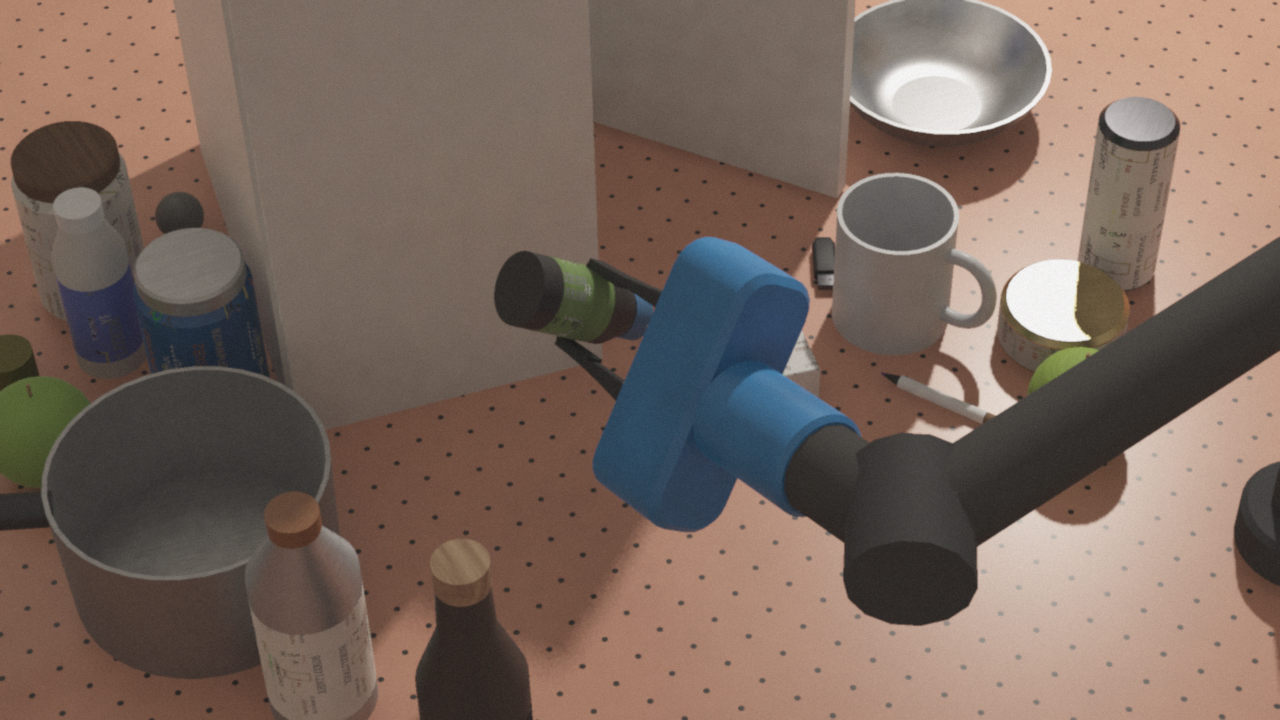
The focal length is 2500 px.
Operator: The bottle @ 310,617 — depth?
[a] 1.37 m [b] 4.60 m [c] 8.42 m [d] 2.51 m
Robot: a
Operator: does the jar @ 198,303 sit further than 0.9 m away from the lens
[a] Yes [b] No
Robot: a
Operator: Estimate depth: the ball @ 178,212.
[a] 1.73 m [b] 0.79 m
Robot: a
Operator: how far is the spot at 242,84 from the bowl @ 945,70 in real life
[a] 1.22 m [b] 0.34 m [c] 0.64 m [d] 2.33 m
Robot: c
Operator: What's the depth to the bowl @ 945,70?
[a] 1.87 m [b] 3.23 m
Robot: a
